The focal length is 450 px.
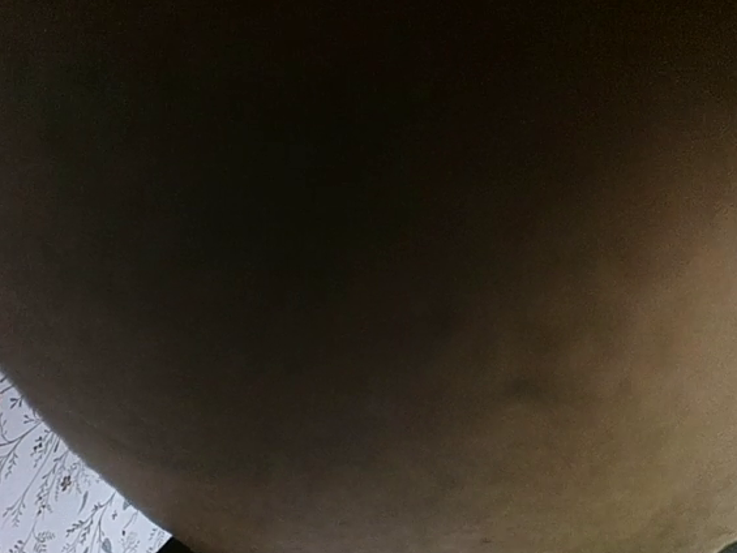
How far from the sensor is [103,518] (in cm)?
34.1

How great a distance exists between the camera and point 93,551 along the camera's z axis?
0.323 m

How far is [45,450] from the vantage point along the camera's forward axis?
262mm

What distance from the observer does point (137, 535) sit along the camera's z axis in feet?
1.335

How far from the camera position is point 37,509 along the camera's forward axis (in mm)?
250

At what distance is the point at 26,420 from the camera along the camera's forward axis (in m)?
0.242

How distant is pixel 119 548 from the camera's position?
1.214 feet

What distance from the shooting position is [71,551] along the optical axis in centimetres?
28.9

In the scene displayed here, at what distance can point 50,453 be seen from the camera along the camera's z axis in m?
0.268
